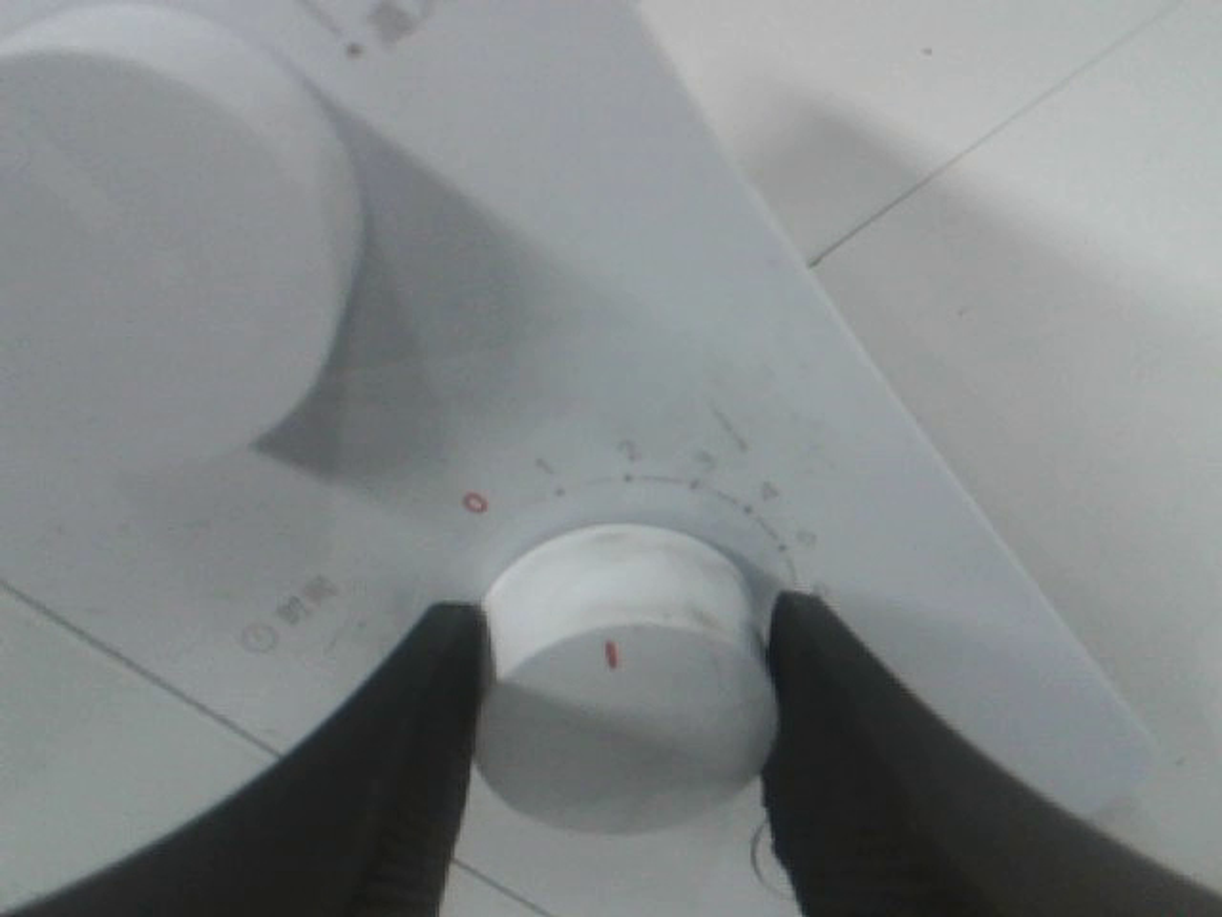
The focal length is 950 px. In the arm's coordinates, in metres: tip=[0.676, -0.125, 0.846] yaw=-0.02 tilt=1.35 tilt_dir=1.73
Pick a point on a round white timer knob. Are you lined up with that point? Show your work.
Round white timer knob: pixel (631, 711)
Spot straight below the gripper: (612, 670)
Gap right in the image ≈ 0.006 m
Gap up in the image ≈ -0.011 m
Image right, in the arm's axes = (cos(yaw), sin(yaw)) = (cos(-0.02), sin(-0.02)) = (1.000, -0.020)
Image up, in the arm's axes = (-sin(yaw), cos(yaw)) = (0.020, 1.000)
Move = gap right × image right + gap up × image up = 0.006 × (1.000, -0.020) + (-0.011) × (0.020, 1.000) = (0.006, -0.011) m
New position = tip + move = (0.676, -0.125) + (0.006, -0.011) = (0.682, -0.136) m
Distance to move = √(0.006² + (-0.011)²) = 0.013 m
Lined up (within 0.02 m)? 0.013 < 0.02, so yes
